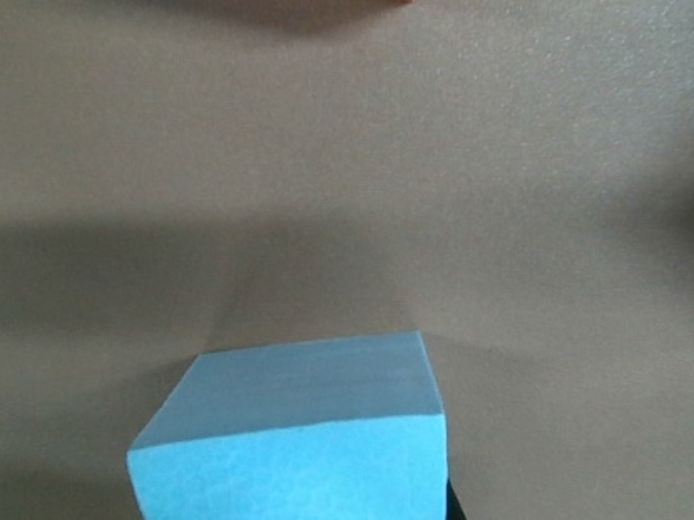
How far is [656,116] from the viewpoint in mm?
161

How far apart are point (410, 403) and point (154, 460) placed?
4.8 centimetres

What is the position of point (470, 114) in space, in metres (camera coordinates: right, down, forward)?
(0.031, -0.037, 0.164)

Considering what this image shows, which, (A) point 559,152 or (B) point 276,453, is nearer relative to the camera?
(B) point 276,453

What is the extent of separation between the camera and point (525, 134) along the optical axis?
6.45 inches

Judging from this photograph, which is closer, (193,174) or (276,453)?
(276,453)

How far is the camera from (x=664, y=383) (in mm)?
172

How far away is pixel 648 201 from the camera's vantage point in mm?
165

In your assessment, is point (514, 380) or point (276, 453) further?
point (514, 380)

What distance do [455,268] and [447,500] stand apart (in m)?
0.063

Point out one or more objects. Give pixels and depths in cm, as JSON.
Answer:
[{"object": "light blue block", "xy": [293, 492], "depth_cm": 11.8}]

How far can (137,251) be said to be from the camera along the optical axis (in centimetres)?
17.5

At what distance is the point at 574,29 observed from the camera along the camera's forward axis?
6.27 inches

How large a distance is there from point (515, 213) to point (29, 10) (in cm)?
13.5

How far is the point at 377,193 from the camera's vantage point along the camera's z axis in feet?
0.553

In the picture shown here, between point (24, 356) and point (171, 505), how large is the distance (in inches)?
3.46

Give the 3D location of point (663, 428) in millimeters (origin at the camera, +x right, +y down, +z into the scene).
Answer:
(87, 46, 175)

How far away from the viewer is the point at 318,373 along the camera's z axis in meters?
0.146
